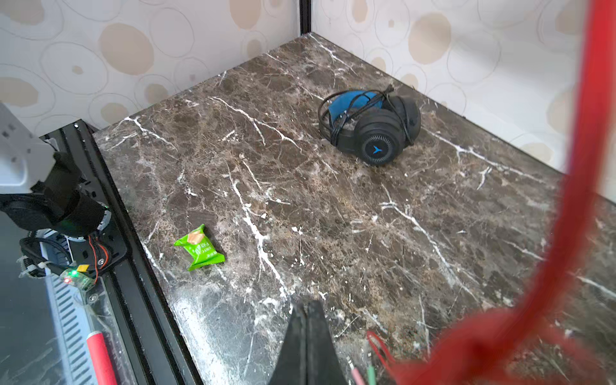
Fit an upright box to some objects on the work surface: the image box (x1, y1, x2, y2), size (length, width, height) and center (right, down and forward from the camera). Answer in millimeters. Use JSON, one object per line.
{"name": "green snack packet", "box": [173, 224, 225, 271], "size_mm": [63, 51, 32], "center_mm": [-177, 89, 353]}
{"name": "black headphones", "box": [318, 85, 421, 166], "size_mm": [199, 158, 99], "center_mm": [116, -140, 453]}

